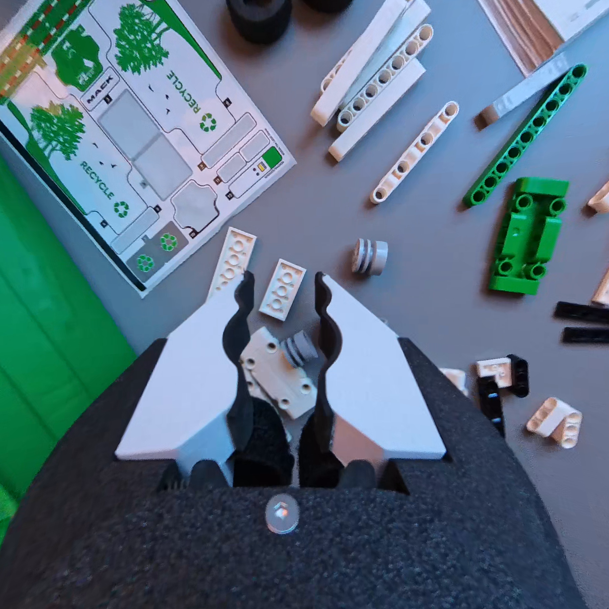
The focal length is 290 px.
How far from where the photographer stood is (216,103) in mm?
151

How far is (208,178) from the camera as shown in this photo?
0.516ft

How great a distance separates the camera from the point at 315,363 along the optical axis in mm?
178

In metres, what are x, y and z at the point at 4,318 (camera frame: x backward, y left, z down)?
(-0.107, 0.117, 0.006)

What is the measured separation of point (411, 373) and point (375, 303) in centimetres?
8.9

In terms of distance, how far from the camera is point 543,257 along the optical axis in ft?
0.515

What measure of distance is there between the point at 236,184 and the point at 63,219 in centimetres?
10.4

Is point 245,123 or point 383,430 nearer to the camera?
point 383,430

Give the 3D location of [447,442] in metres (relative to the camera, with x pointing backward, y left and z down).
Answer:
(-0.067, -0.032, 0.031)

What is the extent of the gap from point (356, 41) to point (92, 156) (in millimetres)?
145

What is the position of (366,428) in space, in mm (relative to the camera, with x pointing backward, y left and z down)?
(-68, -14, 29)

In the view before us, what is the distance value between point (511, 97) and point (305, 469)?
0.226 meters

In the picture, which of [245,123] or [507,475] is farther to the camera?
[245,123]

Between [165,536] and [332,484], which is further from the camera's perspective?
[332,484]

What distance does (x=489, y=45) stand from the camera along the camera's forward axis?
14.7 centimetres

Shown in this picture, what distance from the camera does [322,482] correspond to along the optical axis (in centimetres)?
18.4

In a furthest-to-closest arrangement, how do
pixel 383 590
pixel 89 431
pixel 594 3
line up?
pixel 594 3, pixel 89 431, pixel 383 590

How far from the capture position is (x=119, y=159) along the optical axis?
0.512 ft

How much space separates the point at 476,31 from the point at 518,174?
6.9cm

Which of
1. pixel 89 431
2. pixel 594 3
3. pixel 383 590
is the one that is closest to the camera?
pixel 383 590

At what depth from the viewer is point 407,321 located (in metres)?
0.173

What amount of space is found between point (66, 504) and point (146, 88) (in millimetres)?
183

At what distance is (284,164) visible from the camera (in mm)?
156
